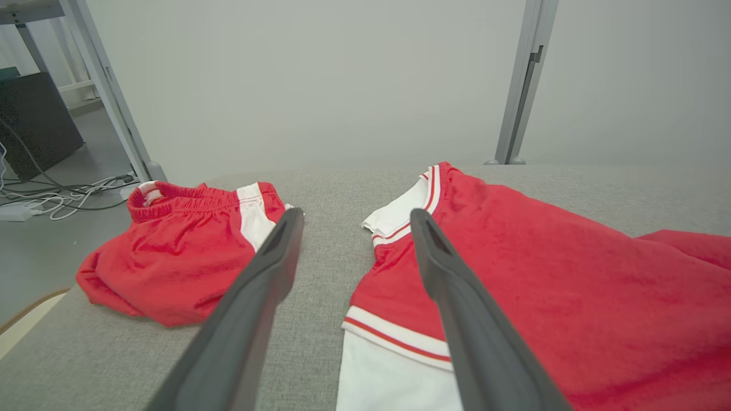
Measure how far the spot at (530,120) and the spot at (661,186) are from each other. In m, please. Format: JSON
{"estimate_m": 0.373}
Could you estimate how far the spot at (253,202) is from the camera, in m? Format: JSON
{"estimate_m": 0.274}
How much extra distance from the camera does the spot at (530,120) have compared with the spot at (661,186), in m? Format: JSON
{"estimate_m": 0.328}
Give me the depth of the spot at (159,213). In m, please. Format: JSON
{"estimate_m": 0.298}
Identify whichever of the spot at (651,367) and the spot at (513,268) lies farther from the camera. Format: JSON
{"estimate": "spot at (513,268)"}
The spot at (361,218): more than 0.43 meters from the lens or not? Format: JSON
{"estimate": false}
